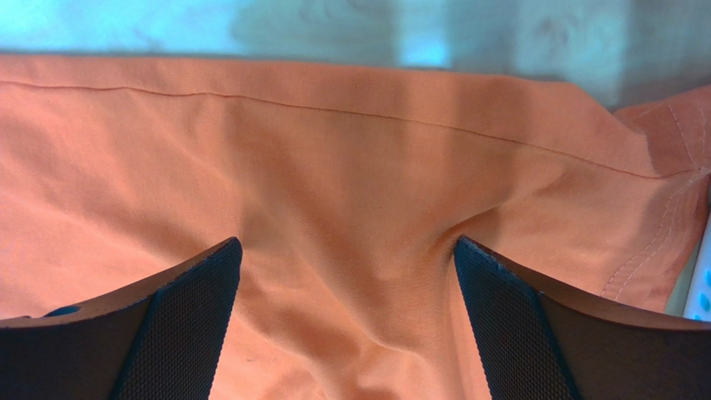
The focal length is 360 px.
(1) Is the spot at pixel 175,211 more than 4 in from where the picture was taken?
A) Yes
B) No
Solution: A
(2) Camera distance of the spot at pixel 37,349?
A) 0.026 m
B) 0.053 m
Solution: B
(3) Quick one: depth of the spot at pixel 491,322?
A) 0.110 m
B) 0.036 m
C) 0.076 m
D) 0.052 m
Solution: A
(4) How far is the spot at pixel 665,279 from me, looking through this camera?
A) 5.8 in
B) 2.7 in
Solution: A
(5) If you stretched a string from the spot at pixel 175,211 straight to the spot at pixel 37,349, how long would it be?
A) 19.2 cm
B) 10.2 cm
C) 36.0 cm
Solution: B
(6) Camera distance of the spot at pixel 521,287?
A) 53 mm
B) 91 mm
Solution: B
